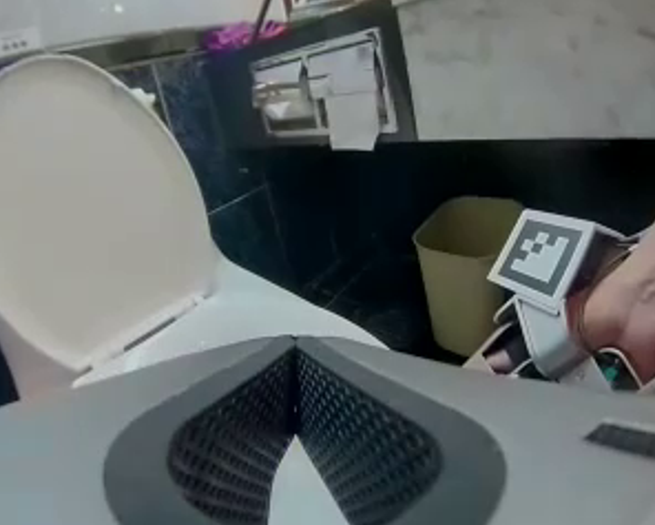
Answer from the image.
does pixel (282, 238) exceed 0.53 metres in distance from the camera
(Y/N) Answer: Y
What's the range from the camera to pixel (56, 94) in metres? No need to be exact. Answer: 0.35 metres
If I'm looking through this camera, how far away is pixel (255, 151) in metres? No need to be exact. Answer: 0.88 metres
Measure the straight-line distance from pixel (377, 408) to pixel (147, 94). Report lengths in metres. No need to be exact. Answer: 0.78 metres
